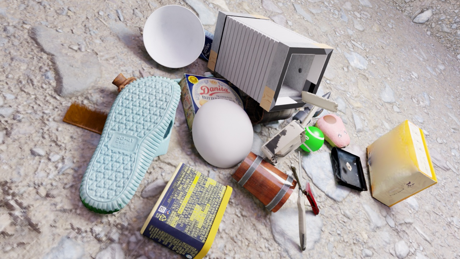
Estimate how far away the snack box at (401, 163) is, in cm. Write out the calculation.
Edge pixels: (369, 178), (427, 148)
Physical span: about 17.7 cm
Apparent span = sqrt((427 - 369)^2 + (178 - 148)^2) = 65 px
Focal length: about 330 px
Depth = focal length * physical span / apparent span = 330 * 17.7 / 65 = 89.9 cm
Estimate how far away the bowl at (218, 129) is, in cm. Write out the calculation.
Edge pixels: (223, 99), (223, 168)
Physical span: about 14.5 cm
Apparent span = 168 - 99 = 69 px
Depth = focal length * physical span / apparent span = 330 * 14.5 / 69 = 69.3 cm
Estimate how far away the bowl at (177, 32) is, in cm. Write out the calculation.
Edge pixels: (173, 4), (173, 68)
Physical span: about 15.5 cm
Apparent span = 68 - 4 = 64 px
Depth = focal length * physical span / apparent span = 330 * 15.5 / 64 = 79.9 cm
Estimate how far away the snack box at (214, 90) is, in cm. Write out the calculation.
Edge pixels: (183, 109), (238, 89)
Physical span: about 13.6 cm
Apparent span = sqrt((238 - 183)^2 + (109 - 89)^2) = 59 px
Depth = focal length * physical span / apparent span = 330 * 13.6 / 59 = 76.1 cm
